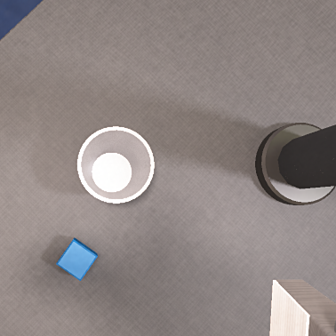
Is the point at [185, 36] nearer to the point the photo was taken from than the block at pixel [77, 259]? No.
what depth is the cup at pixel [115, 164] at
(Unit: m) 0.442 m.
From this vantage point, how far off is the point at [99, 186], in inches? 17.2 in.
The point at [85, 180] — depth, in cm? 36.8 cm.
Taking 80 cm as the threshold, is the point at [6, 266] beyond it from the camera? No.
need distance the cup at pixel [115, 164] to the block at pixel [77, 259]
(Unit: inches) 4.2 in.
